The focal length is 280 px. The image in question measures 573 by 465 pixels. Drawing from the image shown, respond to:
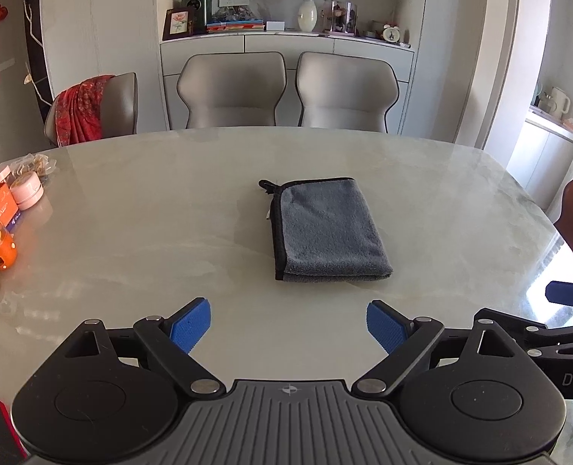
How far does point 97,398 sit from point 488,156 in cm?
89.9

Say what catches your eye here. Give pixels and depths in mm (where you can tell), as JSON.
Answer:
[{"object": "orange box", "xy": [1, 208]}, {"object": "white vase", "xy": [307, 12], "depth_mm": 1053}, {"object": "red cloth", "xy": [80, 109], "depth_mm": 779}, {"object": "table", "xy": [136, 227], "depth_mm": 383}]

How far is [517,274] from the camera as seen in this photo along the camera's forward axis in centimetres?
33.0

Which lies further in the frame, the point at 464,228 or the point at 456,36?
the point at 456,36

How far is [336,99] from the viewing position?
107.7 cm

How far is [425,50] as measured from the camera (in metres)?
1.021

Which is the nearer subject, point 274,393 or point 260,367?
point 274,393

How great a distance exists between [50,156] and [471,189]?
1077mm

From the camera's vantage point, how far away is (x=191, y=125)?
106.4 cm

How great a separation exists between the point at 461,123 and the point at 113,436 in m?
1.716

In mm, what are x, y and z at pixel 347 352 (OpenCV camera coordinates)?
(60, 119, 260)

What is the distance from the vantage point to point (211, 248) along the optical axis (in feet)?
1.175

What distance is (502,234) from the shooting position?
15.71 inches

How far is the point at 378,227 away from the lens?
404 millimetres

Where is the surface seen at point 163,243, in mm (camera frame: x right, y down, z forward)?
(-168, 15, 361)

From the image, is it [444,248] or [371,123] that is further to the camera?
[371,123]

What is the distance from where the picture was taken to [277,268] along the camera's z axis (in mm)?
322

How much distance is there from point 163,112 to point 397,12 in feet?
4.375
